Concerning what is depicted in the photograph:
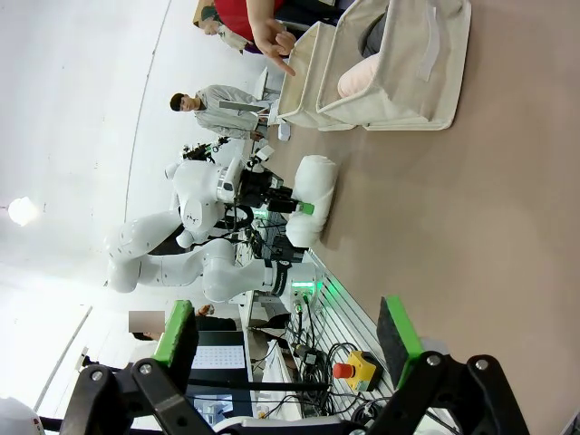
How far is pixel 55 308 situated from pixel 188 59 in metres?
3.98

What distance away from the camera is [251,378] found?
1.24 m

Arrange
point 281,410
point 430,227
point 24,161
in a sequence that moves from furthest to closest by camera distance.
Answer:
point 24,161, point 281,410, point 430,227

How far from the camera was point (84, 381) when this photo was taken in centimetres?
8.1

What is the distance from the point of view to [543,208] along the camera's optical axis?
0.837 feet

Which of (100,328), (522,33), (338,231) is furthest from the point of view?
(100,328)

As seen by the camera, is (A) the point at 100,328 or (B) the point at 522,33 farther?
(A) the point at 100,328

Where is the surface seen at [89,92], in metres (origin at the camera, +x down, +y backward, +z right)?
(-1.968, -4.053, -3.023)

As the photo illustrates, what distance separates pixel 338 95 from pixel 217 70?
4.61 meters

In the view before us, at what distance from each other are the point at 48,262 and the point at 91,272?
33.95 inches

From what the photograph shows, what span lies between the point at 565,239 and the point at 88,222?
5709 mm

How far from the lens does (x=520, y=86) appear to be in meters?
0.29

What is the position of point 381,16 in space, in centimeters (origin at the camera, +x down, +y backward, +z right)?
(-38.9, -52.0, 17.0)

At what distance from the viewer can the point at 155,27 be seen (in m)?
3.99

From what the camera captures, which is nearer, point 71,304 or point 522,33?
point 522,33

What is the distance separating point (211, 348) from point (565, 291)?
4.470 feet

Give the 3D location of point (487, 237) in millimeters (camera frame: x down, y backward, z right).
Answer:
(16, -326, 220)

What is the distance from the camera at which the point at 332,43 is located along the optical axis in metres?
0.58

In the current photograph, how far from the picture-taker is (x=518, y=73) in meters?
0.29

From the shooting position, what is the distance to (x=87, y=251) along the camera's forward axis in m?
4.84

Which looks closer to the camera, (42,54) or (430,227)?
(430,227)

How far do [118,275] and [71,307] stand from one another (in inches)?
147.82

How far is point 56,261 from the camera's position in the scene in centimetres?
449.3
